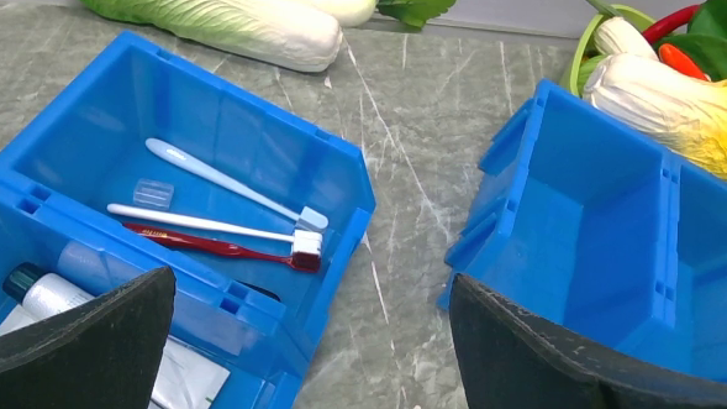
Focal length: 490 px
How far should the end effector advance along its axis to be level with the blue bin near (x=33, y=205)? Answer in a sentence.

The blue bin near (x=33, y=205) lies ahead of the gripper tips, along the gripper axis, by 11.2 cm.

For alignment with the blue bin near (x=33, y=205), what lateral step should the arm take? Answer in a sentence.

The lateral move that lines the hand up with the blue bin near (x=33, y=205) is 17.6 cm left.

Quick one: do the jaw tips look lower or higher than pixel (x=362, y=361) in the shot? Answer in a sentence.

In the shot, the jaw tips appear higher than pixel (x=362, y=361).

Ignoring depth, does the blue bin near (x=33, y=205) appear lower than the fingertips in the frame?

No.

